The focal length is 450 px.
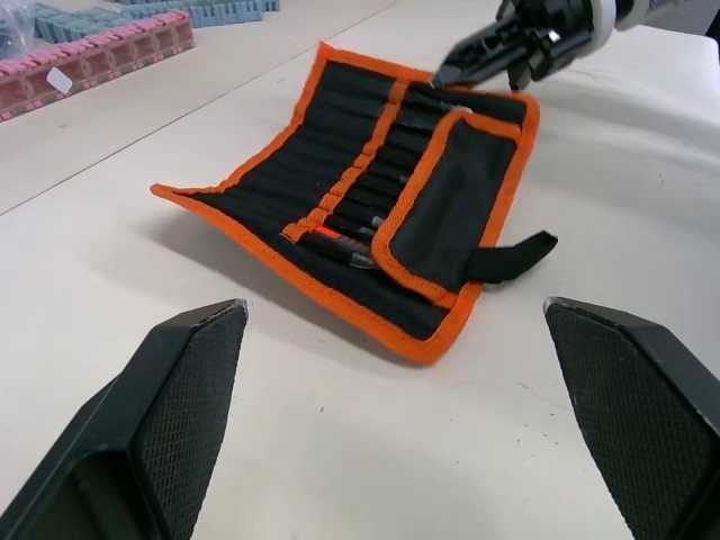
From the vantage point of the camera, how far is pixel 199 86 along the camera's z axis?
38.3 centimetres

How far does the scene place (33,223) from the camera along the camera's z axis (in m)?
0.242

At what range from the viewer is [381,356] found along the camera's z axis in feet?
0.611

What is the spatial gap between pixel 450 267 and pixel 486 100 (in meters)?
0.127

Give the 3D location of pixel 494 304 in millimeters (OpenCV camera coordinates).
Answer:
(64, 16, 208)

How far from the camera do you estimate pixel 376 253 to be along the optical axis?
0.217 metres

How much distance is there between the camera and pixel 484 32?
294mm

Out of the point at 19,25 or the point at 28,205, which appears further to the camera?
the point at 19,25

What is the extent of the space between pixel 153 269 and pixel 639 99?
418 mm

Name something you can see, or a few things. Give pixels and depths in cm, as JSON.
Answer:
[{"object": "short black strap", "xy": [512, 254], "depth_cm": 22.4}]

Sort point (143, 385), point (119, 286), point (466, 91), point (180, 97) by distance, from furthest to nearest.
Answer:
point (180, 97) > point (466, 91) > point (119, 286) > point (143, 385)

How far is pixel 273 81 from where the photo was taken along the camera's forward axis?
0.394 meters

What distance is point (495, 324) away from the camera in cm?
19.9

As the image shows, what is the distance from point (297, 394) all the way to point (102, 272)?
119 millimetres

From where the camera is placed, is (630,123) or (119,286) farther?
(630,123)

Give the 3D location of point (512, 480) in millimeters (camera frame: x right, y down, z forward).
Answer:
(52, 72, 149)

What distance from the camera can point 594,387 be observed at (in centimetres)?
8.2

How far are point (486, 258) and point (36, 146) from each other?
1.019 ft
